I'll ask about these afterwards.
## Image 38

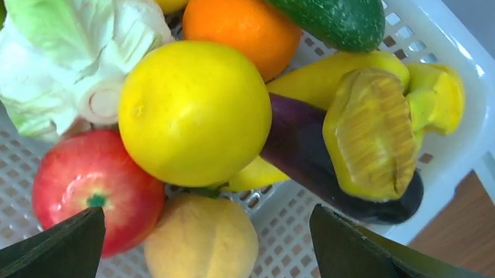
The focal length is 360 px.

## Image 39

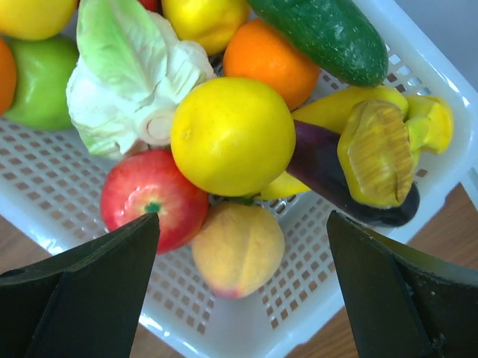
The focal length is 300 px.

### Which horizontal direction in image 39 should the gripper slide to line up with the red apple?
left

